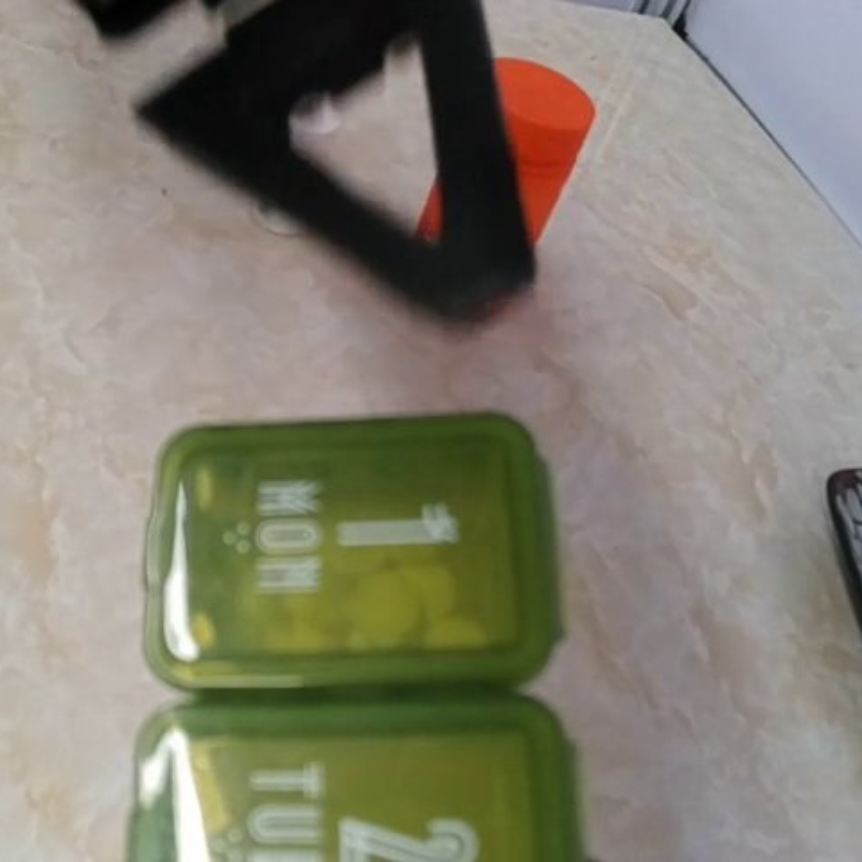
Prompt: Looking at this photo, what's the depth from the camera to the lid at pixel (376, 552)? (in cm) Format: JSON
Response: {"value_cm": 8.7}

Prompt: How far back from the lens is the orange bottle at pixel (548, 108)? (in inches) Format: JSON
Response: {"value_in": 13.5}

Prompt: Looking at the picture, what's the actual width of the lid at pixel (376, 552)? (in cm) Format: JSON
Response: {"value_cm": 2.6}

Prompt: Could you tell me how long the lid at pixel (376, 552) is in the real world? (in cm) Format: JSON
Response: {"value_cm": 4.0}

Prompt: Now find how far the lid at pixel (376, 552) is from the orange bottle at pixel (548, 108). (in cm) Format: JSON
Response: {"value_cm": 30.2}

